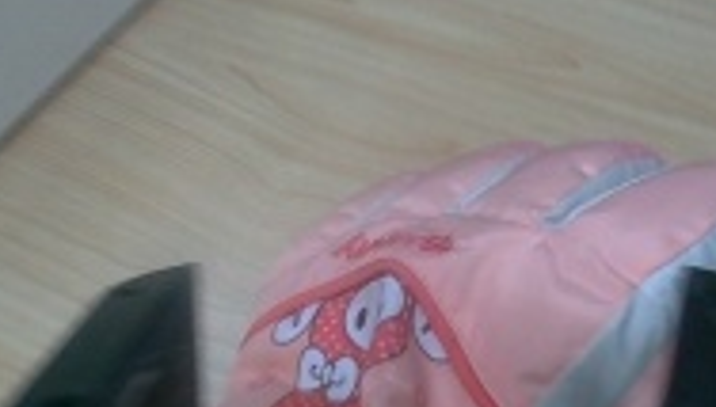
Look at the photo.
Could you estimate how far the glove at [443, 389] is from the camera?
approximately 14.8 cm
Looking at this photo, what's the depth of the point at [108, 55]?
approximately 34.3 cm
Check whether the distance from the camera to the point at [714, 252] exceeds 30 cm. Return a boolean.
false
is the camera less than 20 cm away from the point at [557, 36]
Return a boolean.
false
